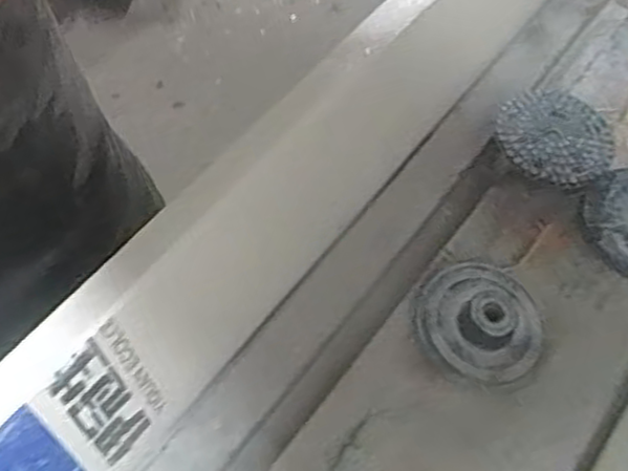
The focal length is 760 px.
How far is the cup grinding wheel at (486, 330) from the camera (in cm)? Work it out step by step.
Edge pixels: (412, 322), (542, 322)
Actual size ≈ 7.8 cm
Size in the image = 542 − 412 = 130 px
Distance from the camera = focal length × actual size / size in the image = 760 × 7.8 / 130 = 45.6 cm
